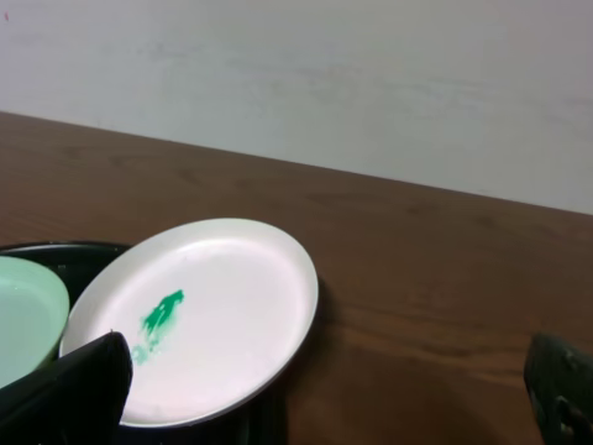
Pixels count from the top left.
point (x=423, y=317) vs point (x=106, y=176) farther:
point (x=106, y=176)
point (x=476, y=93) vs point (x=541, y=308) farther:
point (x=476, y=93)
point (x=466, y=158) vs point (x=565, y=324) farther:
point (x=466, y=158)
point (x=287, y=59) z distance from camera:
55.7 cm
